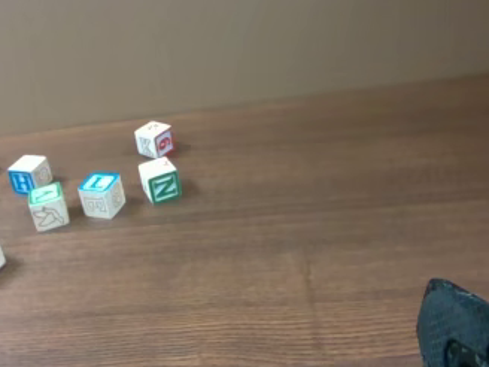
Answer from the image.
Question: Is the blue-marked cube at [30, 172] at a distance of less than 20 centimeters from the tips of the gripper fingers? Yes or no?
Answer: no

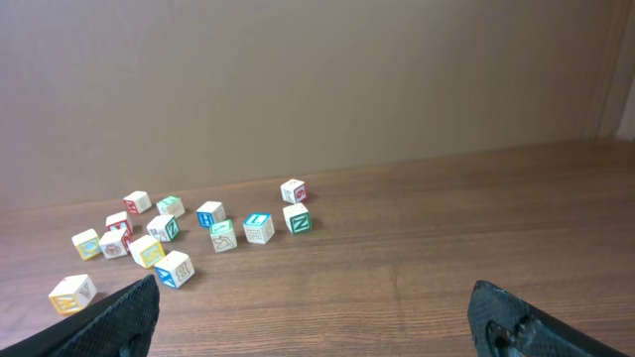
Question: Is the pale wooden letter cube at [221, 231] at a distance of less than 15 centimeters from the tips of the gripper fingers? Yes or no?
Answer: no

